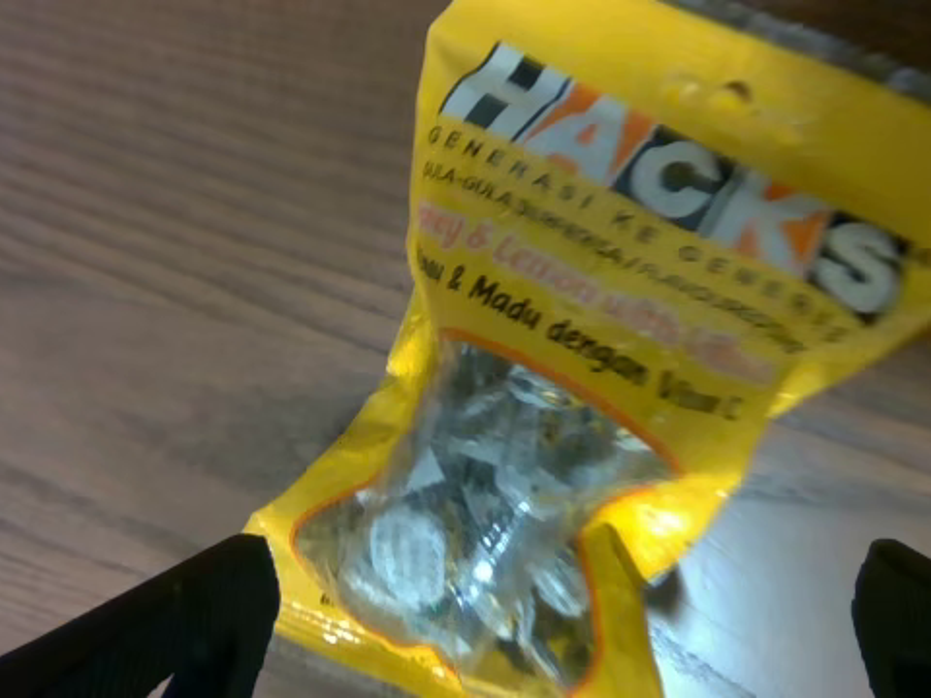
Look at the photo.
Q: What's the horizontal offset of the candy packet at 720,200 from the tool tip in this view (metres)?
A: 0.029 metres to the right
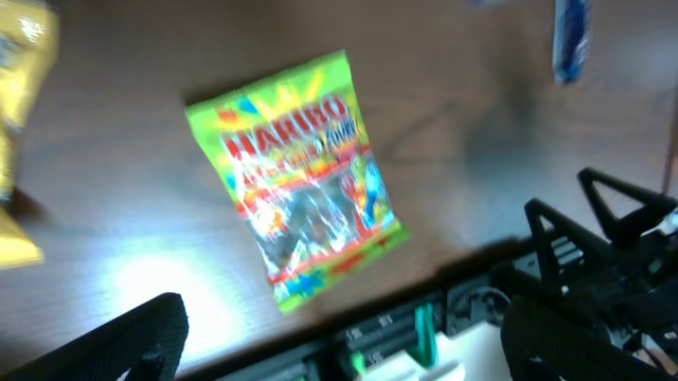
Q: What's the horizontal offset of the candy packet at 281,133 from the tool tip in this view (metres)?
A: 0.047 metres to the left
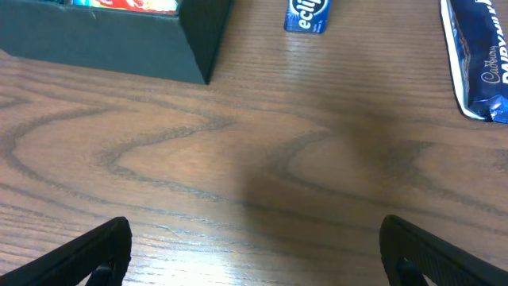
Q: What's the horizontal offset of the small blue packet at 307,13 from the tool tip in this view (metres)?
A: 0.048 metres to the right
